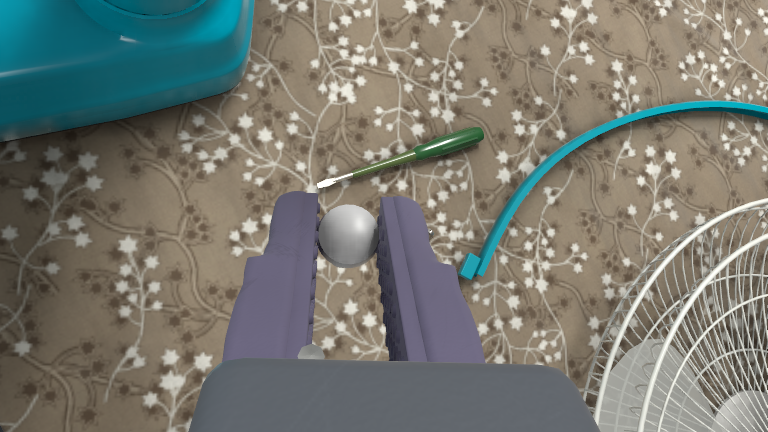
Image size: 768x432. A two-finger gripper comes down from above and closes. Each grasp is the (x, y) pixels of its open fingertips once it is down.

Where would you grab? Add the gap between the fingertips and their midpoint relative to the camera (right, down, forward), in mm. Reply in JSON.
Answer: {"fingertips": [[395, 141], [408, 178]], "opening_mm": 31, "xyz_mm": [14, -44, 468]}

